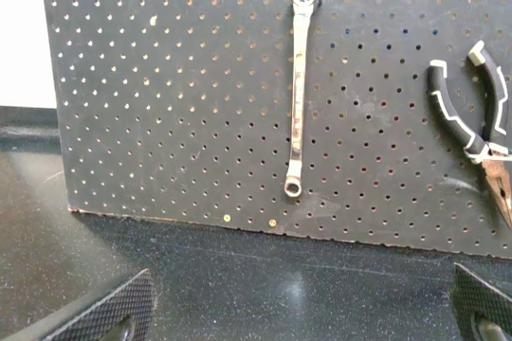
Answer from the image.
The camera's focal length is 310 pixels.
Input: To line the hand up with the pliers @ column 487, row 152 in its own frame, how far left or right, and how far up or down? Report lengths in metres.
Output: right: 0.16 metres, down: 0.03 metres
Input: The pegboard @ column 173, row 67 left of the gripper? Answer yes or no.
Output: yes
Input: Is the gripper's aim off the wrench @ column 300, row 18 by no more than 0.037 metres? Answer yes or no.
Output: no
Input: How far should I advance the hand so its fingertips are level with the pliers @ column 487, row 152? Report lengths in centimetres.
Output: 20 centimetres
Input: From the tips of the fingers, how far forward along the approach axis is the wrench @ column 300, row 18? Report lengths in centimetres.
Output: 24 centimetres
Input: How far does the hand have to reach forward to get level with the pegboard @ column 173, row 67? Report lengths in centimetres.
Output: 25 centimetres
